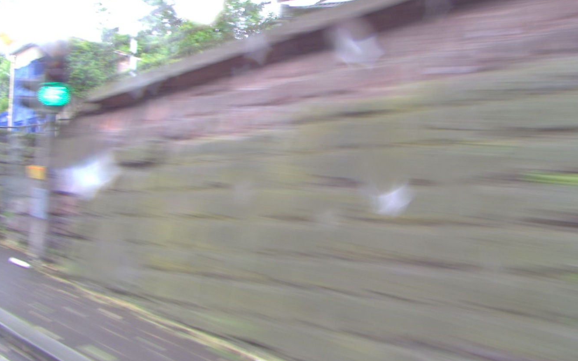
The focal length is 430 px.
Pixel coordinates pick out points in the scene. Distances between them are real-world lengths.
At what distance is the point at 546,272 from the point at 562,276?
95mm

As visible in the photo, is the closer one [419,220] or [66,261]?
[419,220]

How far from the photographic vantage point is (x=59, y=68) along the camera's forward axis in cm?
717

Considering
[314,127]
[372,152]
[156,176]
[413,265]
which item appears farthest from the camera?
[156,176]

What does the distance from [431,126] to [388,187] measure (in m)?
0.56

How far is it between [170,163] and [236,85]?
3.93 feet

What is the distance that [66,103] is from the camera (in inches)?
278

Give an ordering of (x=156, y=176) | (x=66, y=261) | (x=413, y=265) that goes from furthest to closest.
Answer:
(x=66, y=261)
(x=156, y=176)
(x=413, y=265)

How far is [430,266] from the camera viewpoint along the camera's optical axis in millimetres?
2967

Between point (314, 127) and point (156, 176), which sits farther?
point (156, 176)

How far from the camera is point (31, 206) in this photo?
7853 millimetres

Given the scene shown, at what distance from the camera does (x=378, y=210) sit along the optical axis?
3382mm

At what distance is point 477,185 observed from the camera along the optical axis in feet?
9.67

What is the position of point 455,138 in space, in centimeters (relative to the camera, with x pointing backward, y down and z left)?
(-310, -31, -124)

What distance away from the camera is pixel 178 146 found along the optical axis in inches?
206

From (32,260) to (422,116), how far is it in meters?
6.45

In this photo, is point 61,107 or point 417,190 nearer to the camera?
point 417,190

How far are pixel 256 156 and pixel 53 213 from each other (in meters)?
4.49

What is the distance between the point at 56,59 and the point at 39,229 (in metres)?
2.45

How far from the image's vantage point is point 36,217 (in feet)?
22.8

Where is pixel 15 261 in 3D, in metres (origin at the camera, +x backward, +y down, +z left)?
(-6.96, 1.19, 4.06)

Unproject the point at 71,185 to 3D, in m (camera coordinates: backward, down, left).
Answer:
(-7.00, 0.10, 3.26)

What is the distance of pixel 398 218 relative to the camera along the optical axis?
10.6ft
